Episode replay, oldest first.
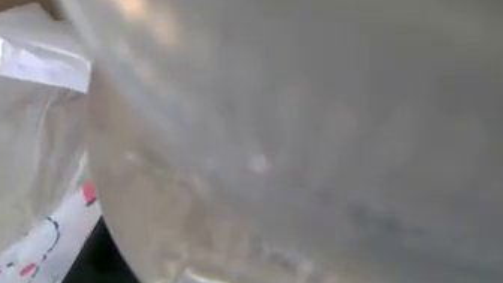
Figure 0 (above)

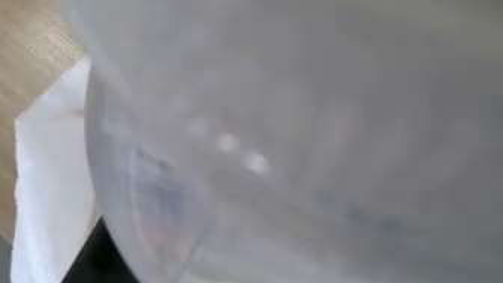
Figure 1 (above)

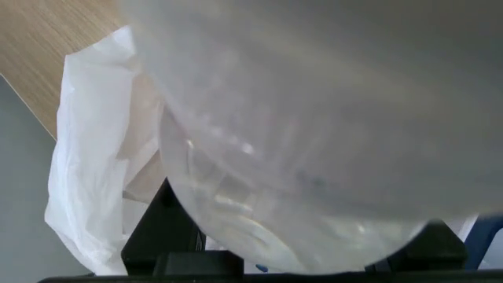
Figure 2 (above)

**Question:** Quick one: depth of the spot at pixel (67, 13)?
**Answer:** Approximately 0.281 metres.

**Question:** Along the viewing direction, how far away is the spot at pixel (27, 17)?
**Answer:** Approximately 0.280 metres.

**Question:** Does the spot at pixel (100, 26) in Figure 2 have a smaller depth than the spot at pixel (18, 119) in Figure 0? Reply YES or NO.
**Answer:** YES.

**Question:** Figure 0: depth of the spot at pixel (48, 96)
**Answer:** Approximately 0.531 metres.

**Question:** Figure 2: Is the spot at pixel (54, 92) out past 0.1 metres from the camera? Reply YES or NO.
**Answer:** YES.

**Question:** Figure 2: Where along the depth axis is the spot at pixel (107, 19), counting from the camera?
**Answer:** Approximately 0.272 metres.

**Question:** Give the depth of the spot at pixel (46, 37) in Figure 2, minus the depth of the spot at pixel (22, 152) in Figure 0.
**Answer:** -0.240 metres.

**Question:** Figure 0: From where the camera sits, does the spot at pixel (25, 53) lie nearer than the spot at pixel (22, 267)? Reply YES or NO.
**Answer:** NO.

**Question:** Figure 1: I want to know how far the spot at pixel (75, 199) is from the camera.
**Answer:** Approximately 0.274 metres.

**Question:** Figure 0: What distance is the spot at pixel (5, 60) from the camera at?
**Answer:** Approximately 0.482 metres.

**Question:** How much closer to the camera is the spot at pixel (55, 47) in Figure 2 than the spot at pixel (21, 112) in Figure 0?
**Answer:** 0.261 metres.

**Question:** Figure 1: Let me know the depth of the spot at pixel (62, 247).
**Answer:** Approximately 0.265 metres.

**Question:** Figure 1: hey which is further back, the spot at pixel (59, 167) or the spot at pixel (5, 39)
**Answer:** The spot at pixel (5, 39).

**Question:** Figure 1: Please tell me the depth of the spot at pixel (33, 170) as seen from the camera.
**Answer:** Approximately 0.277 metres.

